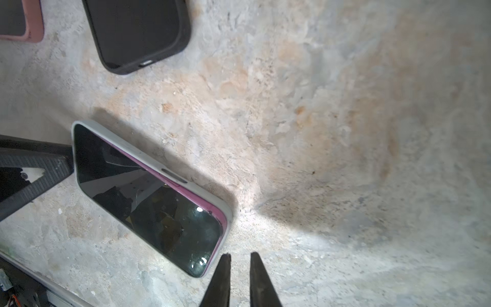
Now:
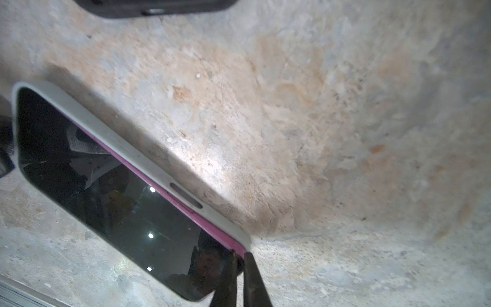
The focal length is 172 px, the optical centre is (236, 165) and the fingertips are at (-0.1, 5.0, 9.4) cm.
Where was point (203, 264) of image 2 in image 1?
[199, 237]
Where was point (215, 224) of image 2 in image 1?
[196, 193]
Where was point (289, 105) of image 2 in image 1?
[231, 95]
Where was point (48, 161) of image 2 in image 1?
[100, 178]
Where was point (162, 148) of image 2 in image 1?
[160, 148]
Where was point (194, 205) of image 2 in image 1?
[180, 181]
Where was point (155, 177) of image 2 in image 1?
[152, 165]
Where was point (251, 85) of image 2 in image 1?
[205, 89]
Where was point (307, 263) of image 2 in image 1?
[283, 229]
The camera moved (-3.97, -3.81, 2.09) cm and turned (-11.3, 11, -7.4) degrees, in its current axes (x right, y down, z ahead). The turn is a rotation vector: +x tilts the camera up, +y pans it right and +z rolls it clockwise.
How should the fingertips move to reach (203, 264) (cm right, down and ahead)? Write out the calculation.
Same point in image 1: (199, 237)
Lens distortion: small
Without the rotation = (199, 237) rotated by (11.3, -11, 7.4) degrees = (159, 196)
Shift in y = 196 - 264 = -68 px
Pixels from centre = 196 - 165 = 31 px
Depth = (focal length × move down - pixels from centre × move ahead) / shift = (172 × (-3.81) - 31 × 2.09) / (-68) = (-655.32 - 64.79) / (-68) = -720.11 / (-68) = 10.6 cm
Right of the camera ≈ -2.0 cm
Down from the camera ≈ 5.6 cm
Offset = (right, down, depth) - fingertips = (-2.0, 5.6, 10.6) - (-0.1, 5.0, 9.4) = (-1.9, 0.6, 1.2) cm
Would closing now pinch that exact spot? maybe
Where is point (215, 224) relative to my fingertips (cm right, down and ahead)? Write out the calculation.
Same point in image 1: (196, 193)
Lens distortion: small
Without the rotation = (196, 193) rotated by (11.3, -11, 7.4) degrees = (158, 152)
Shift in y = 152 - 224 = -72 px
Pixels from centre = 152 - 165 = -13 px
Depth = (focal length × move down - pixels from centre × move ahead) / shift = (172 × (-3.81) - (-13) × 2.09) / (-72) = (-655.32 - (-27.17)) / (-72) = -628.15 / (-72) = 8.7 cm
Right of the camera ≈ -1.1 cm
Down from the camera ≈ 2.8 cm
Offset = (right, down, depth) - fingertips = (-1.1, 2.8, 8.7) - (-0.1, 5.0, 9.4) = (-1.0, -2.2, -0.7) cm
Would closing now pinch that exact spot? no
